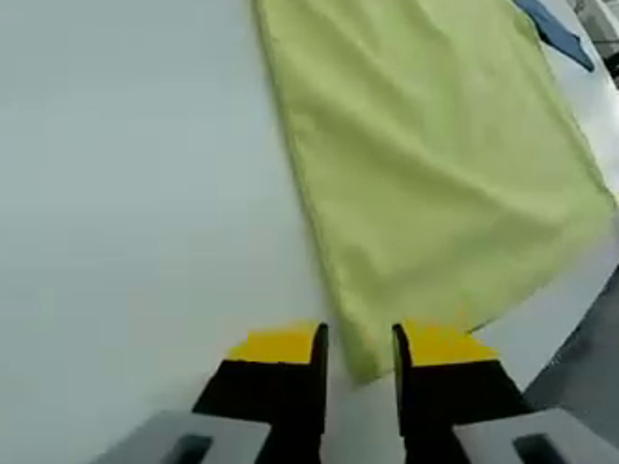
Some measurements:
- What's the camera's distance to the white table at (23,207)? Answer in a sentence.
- The white table at (23,207) sits 9.4cm from the camera.
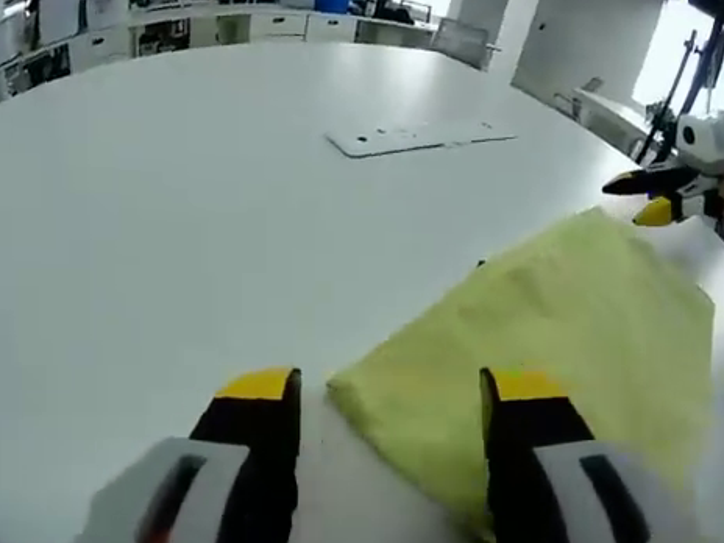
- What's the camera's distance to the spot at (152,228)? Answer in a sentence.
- The spot at (152,228) sits 18.6cm from the camera.
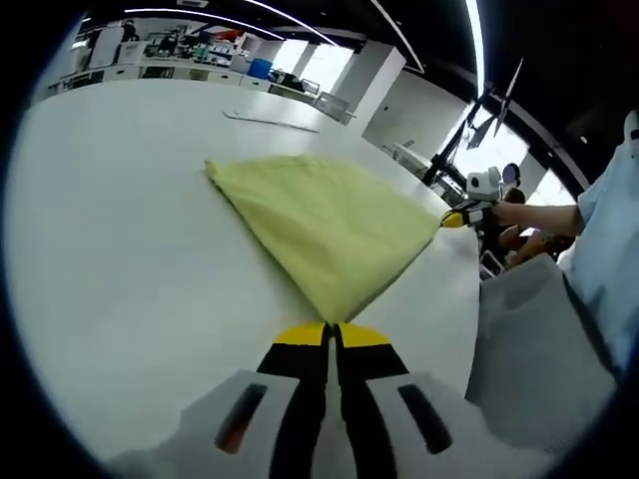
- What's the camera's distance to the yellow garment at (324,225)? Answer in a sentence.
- The yellow garment at (324,225) sits 19.9cm from the camera.
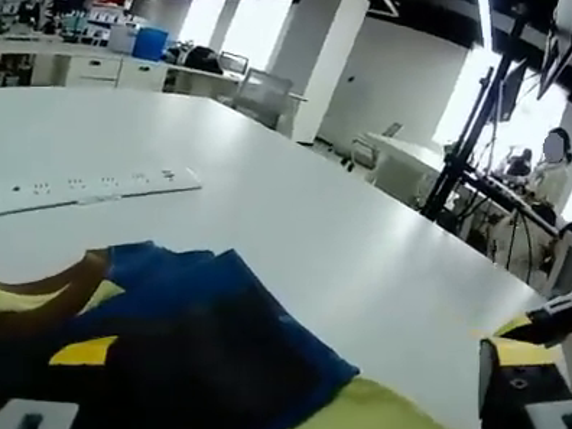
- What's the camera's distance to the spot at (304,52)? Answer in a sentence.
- The spot at (304,52) sits 383.2cm from the camera.
